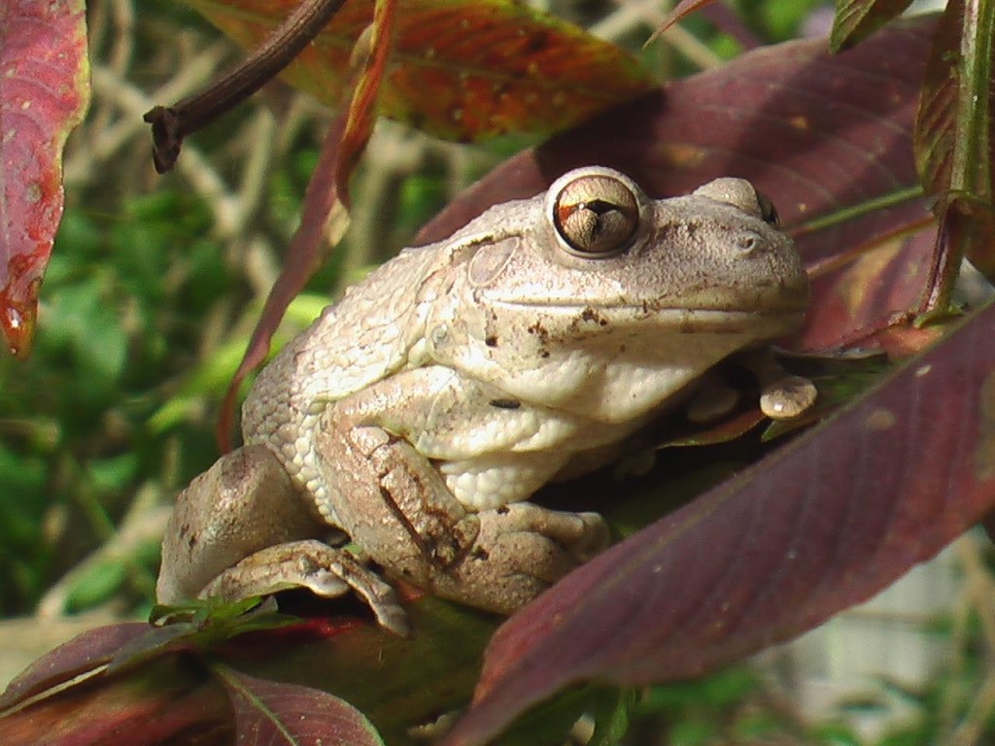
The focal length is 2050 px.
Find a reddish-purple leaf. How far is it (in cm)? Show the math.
Pixel: (784, 154)
Opposite edges: (454, 202), (915, 178)
Apparent size = √((915 - 454)² + (202 - 178)²) = 462 px
Physical size ≈ 5.0 cm
Distance from the camera = focal length · physical size / apparent size = 2050 · 5.0 / 462 = 22.2 cm
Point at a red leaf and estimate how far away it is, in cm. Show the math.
Pixel: (292, 264)
Opposite edges: (221, 450), (346, 113)
Apparent size = √((346 - 221)² + (450 - 113)²) = 359 px
Physical size ≈ 3.5 cm
Distance from the camera = focal length · physical size / apparent size = 2050 · 3.5 / 359 = 20.0 cm
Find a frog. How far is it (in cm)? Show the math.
Pixel: (480, 395)
Opposite edges: (161, 598), (773, 211)
Apparent size = √((773 - 161)² + (598 - 211)²) = 724 px
Physical size ≈ 7.3 cm
Distance from the camera = focal length · physical size / apparent size = 2050 · 7.3 / 724 = 20.7 cm
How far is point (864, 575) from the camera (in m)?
0.140
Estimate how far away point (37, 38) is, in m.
0.174
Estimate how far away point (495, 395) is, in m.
0.210
